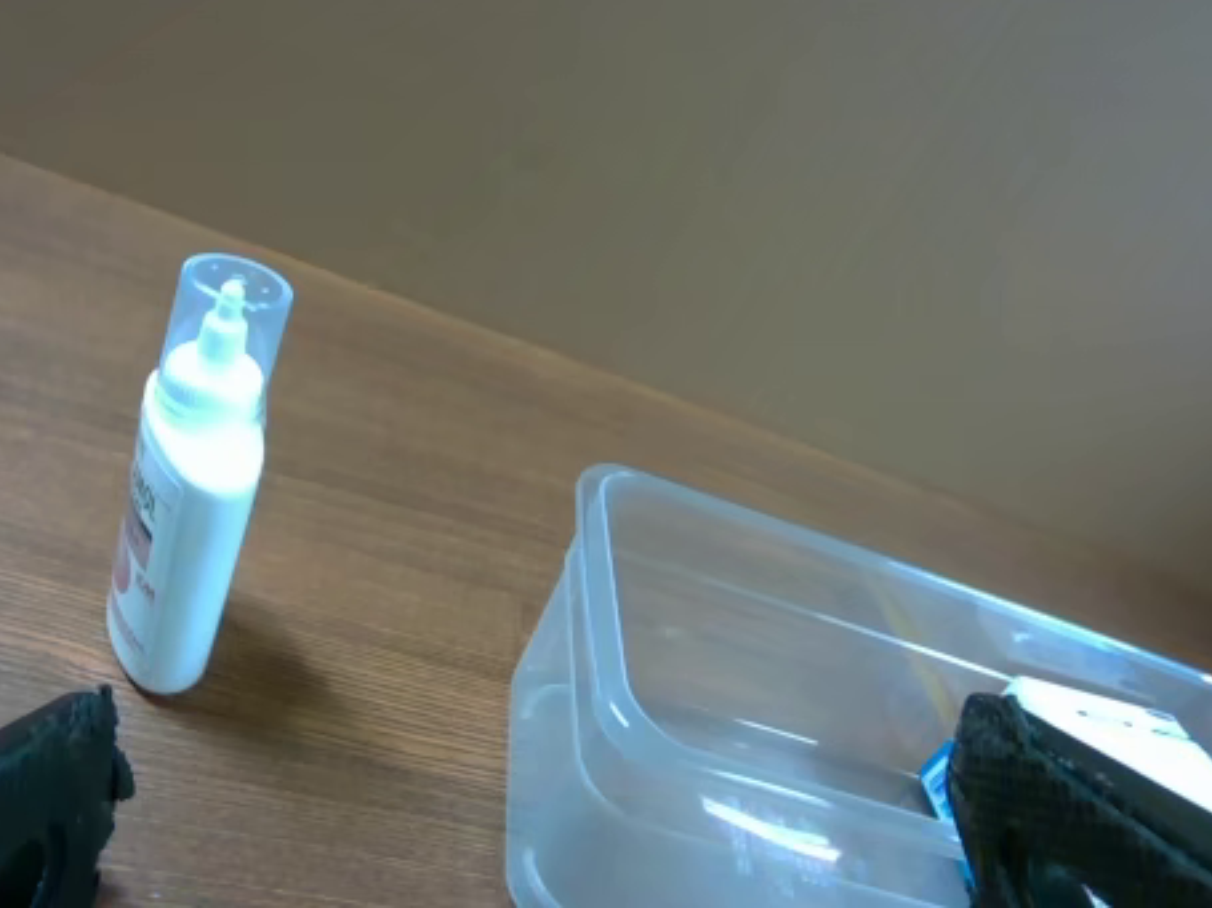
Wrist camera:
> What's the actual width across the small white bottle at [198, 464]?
0.034 metres
